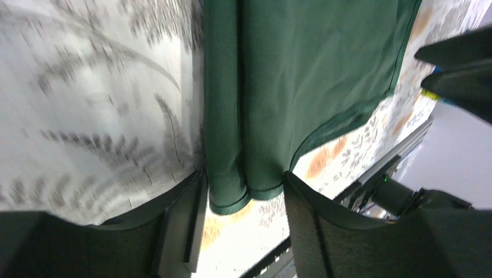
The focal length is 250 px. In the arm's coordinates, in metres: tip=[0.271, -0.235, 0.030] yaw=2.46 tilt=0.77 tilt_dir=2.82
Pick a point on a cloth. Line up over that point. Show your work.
Cloth: pixel (303, 68)
Spot straight below the gripper: (238, 168)
Error right in the image ≈ 0.067 m
Error up in the image ≈ 0.045 m
Image right, in the arm's axes = (cos(yaw), sin(yaw)) = (cos(2.46), sin(2.46)) = (-0.777, 0.630)
Image up, in the arm's axes = (-sin(yaw), cos(yaw)) = (-0.630, -0.777)
Move = error right · image right + error up · image up = 0.067 · (-0.777, 0.630) + 0.045 · (-0.630, -0.777) = (-0.080, 0.007) m
New position = tip + move = (0.271, -0.235) + (-0.080, 0.007) = (0.191, -0.228) m
Distance to move = √((-0.080)² + 0.007²) = 0.080 m
Lined up before the move (within 0.02 m)? 0.080 ≥ 0.02, so no
